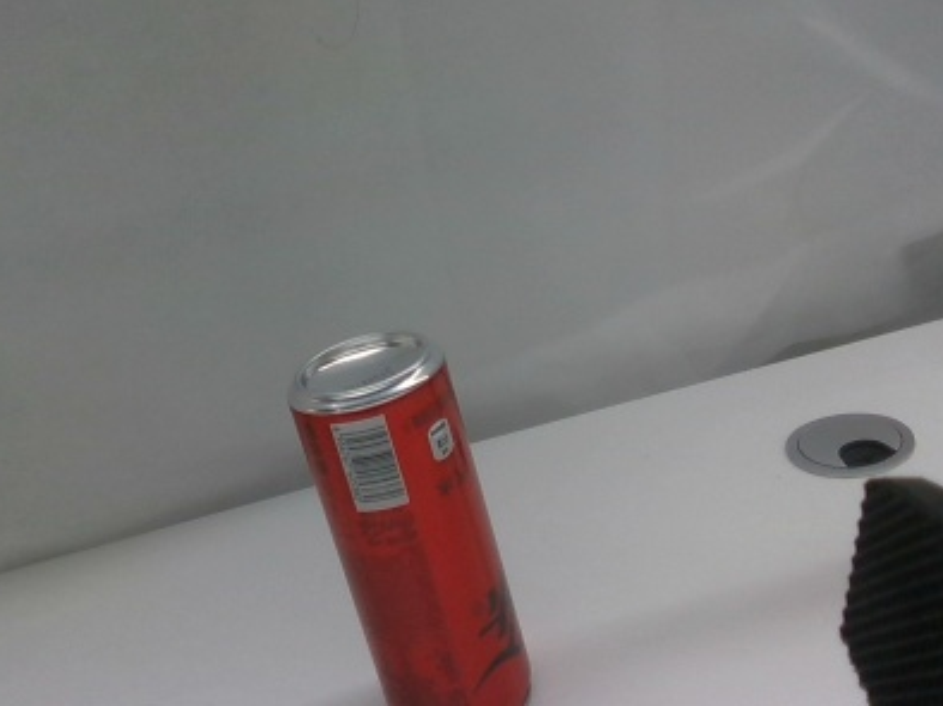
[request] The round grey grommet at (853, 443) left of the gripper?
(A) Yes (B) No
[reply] B
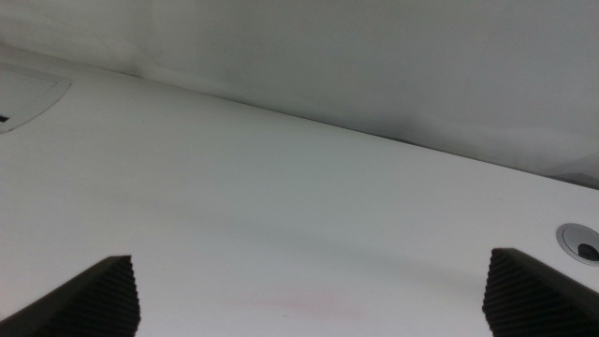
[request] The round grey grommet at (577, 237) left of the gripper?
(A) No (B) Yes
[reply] A
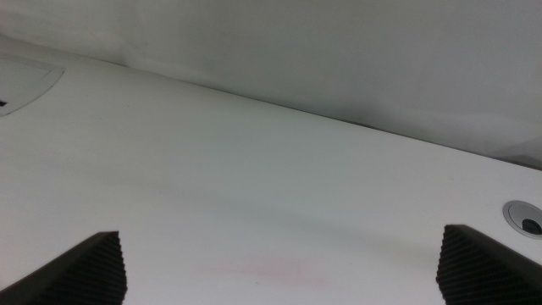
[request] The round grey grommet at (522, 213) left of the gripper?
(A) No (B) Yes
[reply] A
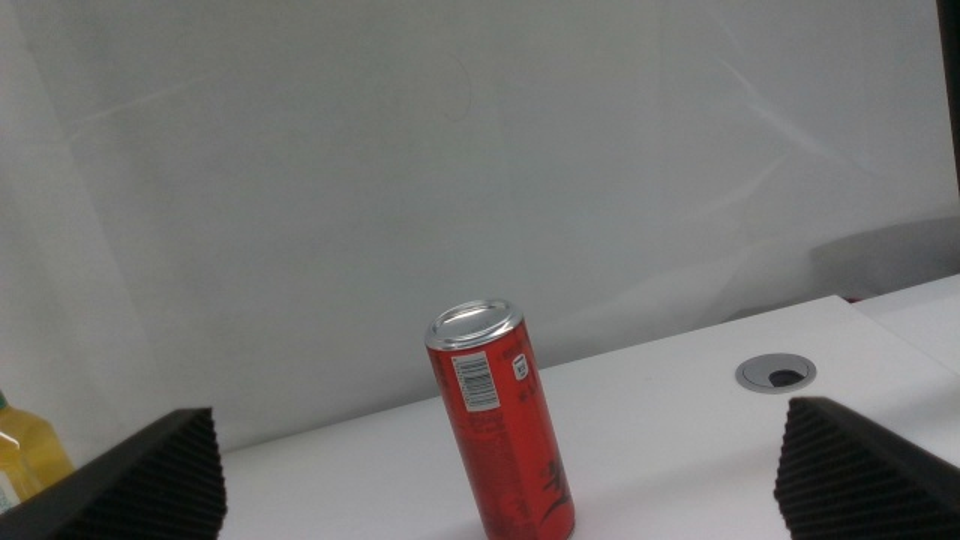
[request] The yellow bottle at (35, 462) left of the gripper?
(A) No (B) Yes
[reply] B
